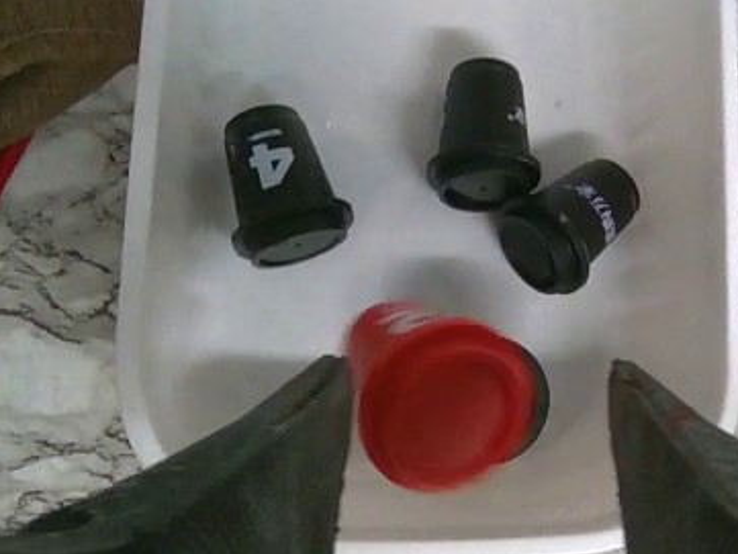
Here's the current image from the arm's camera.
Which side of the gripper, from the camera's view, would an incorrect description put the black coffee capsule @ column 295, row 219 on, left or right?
right
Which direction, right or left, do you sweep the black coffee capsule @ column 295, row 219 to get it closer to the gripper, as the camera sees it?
right
